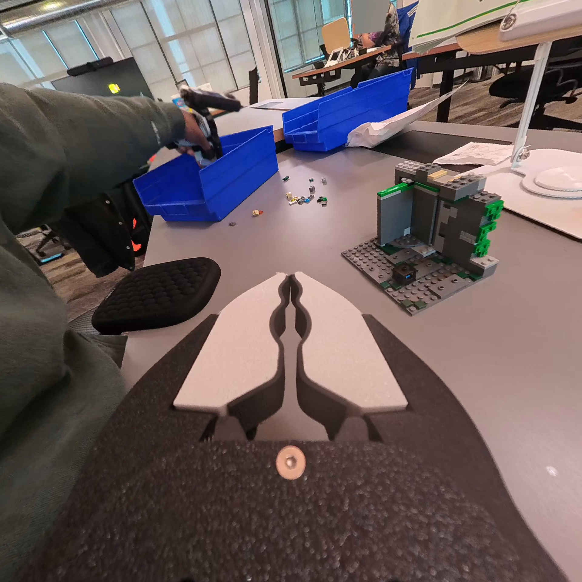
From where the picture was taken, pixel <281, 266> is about 34 cm away.
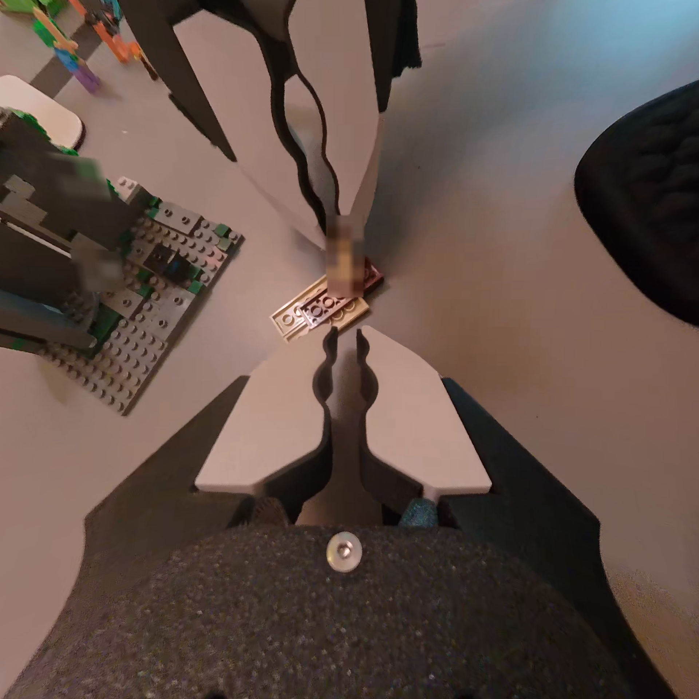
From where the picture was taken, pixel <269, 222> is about 19 cm away.
